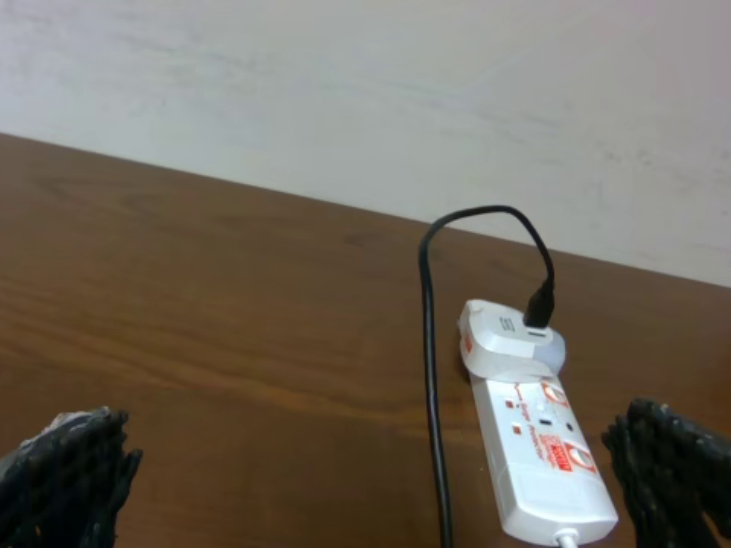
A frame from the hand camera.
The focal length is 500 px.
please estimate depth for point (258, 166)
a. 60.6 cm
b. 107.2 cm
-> a. 60.6 cm
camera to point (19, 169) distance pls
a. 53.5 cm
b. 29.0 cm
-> a. 53.5 cm
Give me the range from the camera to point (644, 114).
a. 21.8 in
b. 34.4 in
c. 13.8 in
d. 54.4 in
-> a. 21.8 in
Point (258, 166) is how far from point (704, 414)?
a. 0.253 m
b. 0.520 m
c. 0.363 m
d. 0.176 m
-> b. 0.520 m
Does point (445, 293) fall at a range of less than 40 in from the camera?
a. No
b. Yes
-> b. Yes
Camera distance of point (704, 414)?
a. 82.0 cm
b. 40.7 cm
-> b. 40.7 cm
